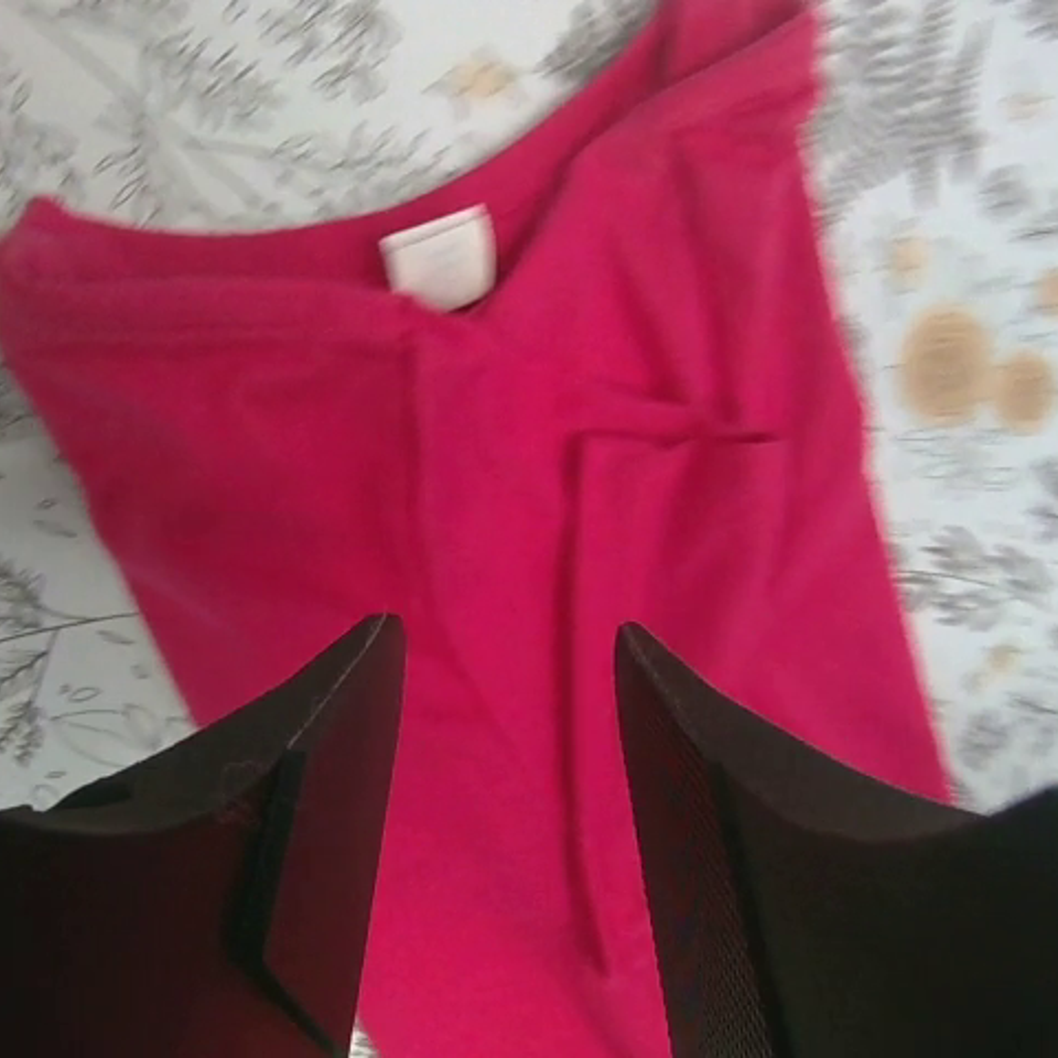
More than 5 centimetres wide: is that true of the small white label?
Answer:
no
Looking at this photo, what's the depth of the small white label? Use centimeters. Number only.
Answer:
21.4
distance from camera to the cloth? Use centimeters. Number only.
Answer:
24.6
